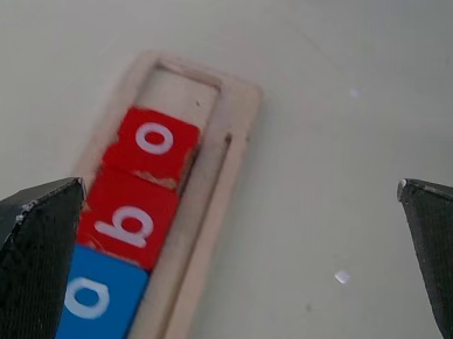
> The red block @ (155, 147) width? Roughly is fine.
Close to 3 centimeters.
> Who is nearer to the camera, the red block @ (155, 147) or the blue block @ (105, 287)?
Should be the blue block.
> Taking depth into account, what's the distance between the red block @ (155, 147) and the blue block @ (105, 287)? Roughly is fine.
It comes to 6 centimeters.
